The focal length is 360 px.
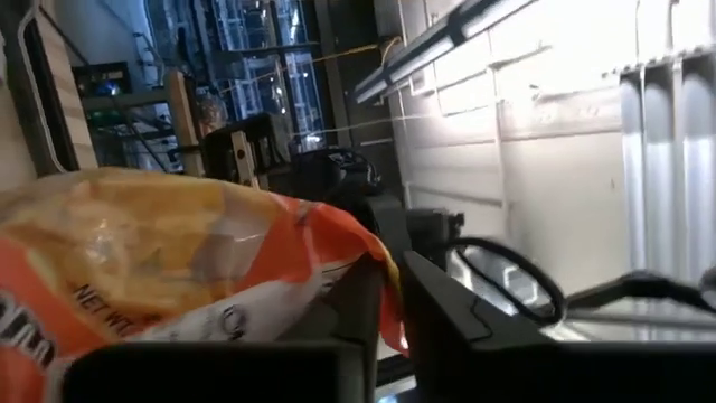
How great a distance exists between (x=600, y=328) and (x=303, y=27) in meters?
4.512

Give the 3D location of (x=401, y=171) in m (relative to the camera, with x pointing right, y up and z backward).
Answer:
(0.576, 0.470, -5.128)

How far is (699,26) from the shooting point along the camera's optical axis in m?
1.273

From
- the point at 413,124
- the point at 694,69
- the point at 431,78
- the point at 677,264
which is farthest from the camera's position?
the point at 413,124

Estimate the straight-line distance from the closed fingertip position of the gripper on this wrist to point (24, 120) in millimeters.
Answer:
596

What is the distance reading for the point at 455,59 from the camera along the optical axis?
3532 mm

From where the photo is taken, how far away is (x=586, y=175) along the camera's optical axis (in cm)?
245.7

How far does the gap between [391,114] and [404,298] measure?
497.0 cm

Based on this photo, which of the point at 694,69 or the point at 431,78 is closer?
the point at 694,69

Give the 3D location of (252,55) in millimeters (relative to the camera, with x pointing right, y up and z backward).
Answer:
(-1252, 1737, -4186)

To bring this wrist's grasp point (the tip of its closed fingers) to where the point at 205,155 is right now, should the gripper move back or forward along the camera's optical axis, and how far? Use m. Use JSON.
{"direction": "forward", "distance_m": 0.142}

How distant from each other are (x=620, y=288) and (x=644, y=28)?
1242 millimetres

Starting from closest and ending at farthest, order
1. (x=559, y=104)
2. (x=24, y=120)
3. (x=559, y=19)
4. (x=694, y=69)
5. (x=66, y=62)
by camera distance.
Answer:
(x=24, y=120)
(x=66, y=62)
(x=694, y=69)
(x=559, y=19)
(x=559, y=104)

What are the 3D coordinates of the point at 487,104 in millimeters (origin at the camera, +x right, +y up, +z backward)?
(1151, 911, -3276)

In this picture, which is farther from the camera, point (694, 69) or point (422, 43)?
point (422, 43)

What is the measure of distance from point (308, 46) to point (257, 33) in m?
0.598

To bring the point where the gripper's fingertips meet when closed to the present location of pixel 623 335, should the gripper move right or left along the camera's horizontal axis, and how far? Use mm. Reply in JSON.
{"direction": "right", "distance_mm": 494}

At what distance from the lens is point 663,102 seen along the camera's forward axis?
143.6 centimetres

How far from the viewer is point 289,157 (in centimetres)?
23.7

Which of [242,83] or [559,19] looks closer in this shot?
[559,19]

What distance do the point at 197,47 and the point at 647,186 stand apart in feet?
13.854

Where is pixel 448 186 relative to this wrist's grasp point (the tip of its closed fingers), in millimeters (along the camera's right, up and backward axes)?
(1045, 245, -4252)

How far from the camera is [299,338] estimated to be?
0.191 feet

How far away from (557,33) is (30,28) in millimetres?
2581

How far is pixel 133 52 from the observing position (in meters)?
3.748

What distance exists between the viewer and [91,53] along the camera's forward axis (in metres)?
2.751

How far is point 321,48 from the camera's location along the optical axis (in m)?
4.456
